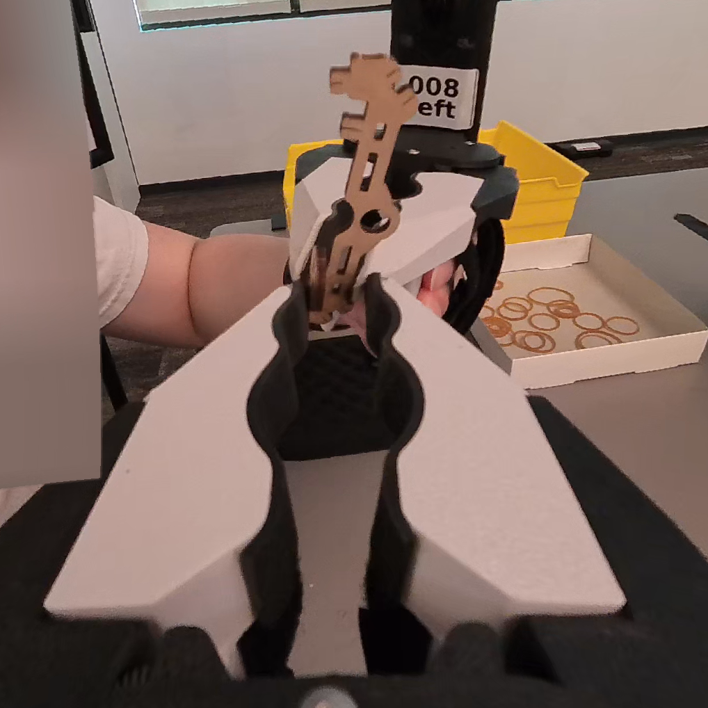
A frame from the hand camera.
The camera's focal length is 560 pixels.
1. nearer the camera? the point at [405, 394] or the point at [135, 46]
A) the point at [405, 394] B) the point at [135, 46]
A) the point at [405, 394]
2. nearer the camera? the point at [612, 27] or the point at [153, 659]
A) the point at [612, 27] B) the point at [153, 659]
B) the point at [153, 659]
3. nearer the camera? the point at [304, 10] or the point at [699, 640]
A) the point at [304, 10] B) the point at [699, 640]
B) the point at [699, 640]
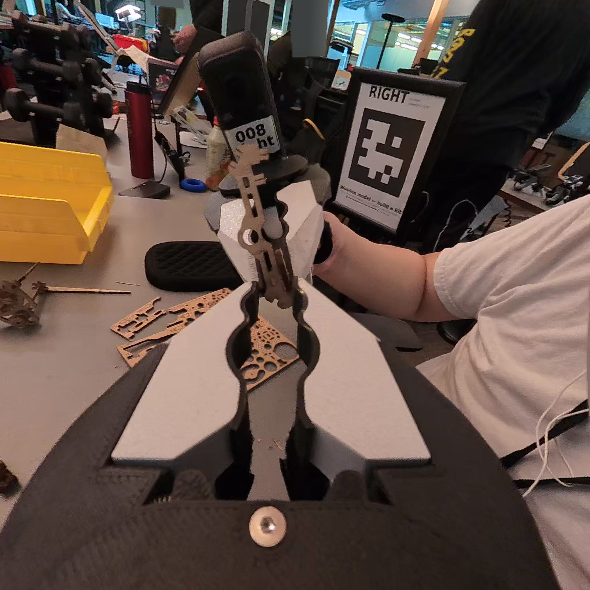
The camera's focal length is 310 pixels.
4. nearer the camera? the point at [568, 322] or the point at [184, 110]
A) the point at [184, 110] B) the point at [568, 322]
B) the point at [568, 322]
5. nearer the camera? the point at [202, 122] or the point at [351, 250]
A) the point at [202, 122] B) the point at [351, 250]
B) the point at [351, 250]
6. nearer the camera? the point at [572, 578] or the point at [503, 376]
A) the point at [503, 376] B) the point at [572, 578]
B) the point at [572, 578]
